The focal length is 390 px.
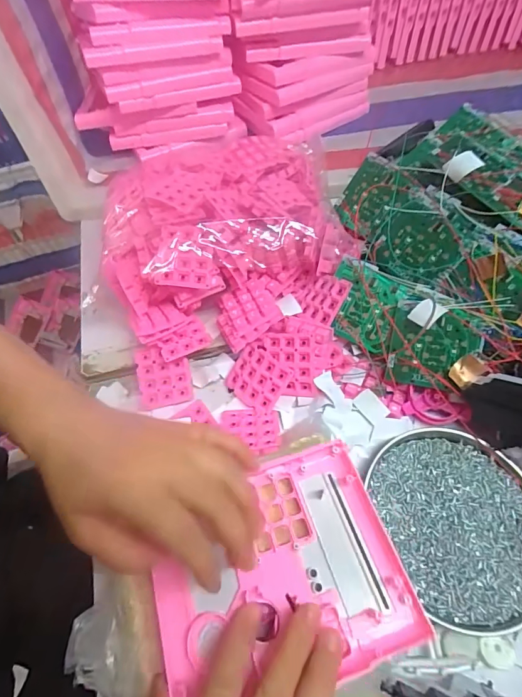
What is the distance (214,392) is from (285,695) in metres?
0.232

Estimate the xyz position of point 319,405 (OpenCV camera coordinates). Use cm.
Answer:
(5.3, 5.2, 36.3)

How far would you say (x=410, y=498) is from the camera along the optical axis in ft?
1.083

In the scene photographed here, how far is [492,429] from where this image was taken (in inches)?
12.93

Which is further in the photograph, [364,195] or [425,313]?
[364,195]

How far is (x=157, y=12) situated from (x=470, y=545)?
60.2 cm

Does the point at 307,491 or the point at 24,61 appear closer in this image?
the point at 307,491

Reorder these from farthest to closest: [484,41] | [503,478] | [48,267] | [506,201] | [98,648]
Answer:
[48,267] > [484,41] > [506,201] > [503,478] > [98,648]

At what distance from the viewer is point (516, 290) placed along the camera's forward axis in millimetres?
349

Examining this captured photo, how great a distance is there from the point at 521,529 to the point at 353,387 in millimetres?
163

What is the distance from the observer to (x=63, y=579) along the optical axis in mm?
365

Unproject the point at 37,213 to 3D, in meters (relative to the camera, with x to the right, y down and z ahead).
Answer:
(-0.656, -0.394, 1.100)

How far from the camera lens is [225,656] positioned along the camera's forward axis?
0.778ft

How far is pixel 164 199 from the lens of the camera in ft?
1.195

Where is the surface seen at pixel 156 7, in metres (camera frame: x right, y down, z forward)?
(-0.117, -0.379, 0.417)

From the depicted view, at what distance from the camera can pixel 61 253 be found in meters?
1.248

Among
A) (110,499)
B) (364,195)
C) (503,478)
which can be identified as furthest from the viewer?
(364,195)

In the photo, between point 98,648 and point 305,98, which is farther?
point 305,98

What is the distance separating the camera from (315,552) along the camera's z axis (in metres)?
0.287

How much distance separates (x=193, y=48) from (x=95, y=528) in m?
0.518

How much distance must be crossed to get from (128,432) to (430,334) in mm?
264

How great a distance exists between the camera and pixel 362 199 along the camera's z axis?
1.372 ft

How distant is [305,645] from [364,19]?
64.3 centimetres
